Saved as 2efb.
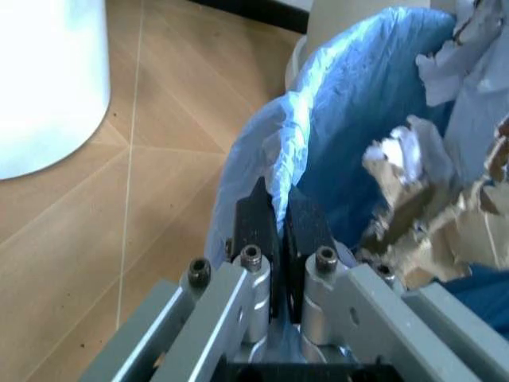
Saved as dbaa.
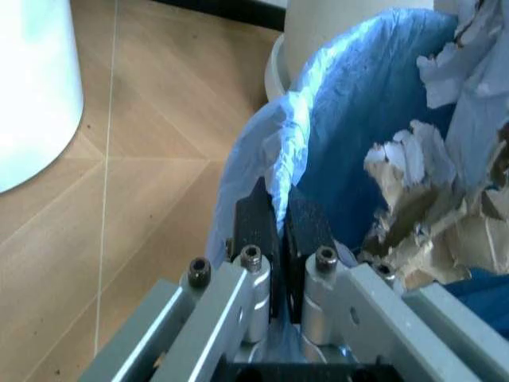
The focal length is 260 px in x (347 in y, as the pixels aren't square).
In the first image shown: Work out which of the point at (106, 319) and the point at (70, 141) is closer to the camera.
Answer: point at (106, 319)
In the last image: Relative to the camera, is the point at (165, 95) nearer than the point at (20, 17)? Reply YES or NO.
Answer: NO
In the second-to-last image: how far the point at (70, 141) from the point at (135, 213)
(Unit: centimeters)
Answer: 14.1
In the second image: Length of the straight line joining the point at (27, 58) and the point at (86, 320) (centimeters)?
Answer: 27.4
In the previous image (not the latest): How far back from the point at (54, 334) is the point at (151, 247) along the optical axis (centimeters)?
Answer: 9.2
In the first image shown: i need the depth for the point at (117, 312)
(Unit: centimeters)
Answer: 38.3
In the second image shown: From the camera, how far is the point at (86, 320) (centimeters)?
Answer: 36.2
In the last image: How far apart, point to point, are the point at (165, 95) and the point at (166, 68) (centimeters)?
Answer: 7.4
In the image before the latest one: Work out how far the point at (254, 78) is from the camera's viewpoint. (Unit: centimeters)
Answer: 72.9
